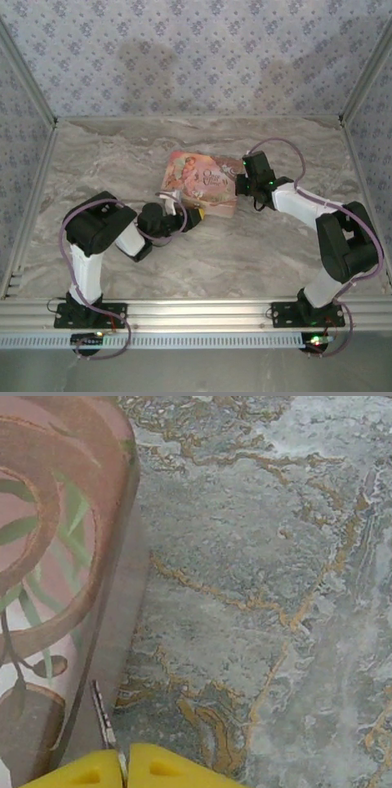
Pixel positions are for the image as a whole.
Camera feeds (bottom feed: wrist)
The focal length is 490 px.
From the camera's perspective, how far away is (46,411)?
10.5cm

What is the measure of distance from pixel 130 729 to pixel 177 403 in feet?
0.417

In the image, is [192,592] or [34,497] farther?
[192,592]

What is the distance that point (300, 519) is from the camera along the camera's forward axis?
18.5 cm

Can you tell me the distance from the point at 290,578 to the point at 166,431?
0.075 m

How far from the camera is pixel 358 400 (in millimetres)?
197

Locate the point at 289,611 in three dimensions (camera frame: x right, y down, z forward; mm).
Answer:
(32, 7, 177)

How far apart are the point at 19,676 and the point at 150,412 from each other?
14.0 centimetres

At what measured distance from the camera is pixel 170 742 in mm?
165

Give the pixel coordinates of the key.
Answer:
(105,721)

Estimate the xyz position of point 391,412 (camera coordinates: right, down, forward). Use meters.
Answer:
(0.073, -0.068, 0.196)

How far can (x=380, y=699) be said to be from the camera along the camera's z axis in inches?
6.70

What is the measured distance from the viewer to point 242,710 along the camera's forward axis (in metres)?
0.168

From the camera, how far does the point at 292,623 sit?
17.6 centimetres

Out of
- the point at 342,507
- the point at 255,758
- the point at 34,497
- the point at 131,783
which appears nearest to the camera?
the point at 131,783

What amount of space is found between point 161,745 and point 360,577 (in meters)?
0.090

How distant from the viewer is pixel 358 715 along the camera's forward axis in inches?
6.65
